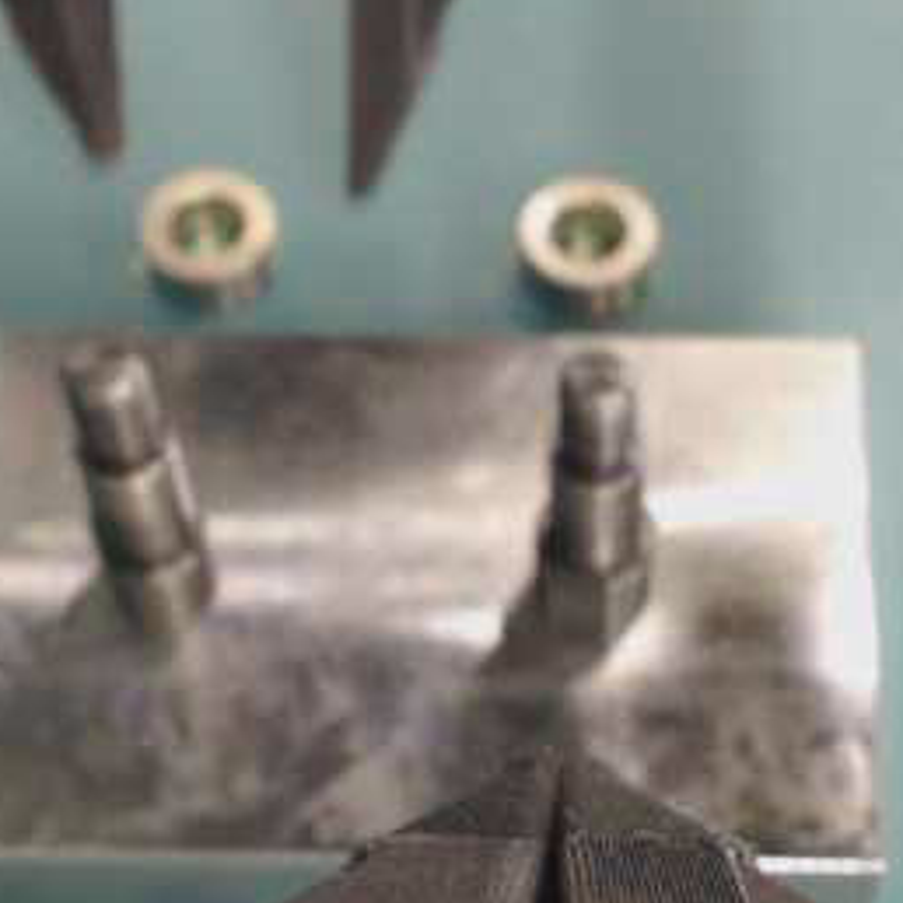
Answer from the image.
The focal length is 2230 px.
Q1. Is the breadth of the small silver metal washer located at column 208, row 222 smaller than 2 inches? True or false?
A1. true

Q2. Find the depth of the metal block located at column 106, row 764.
A2. It's 13.2 inches away.

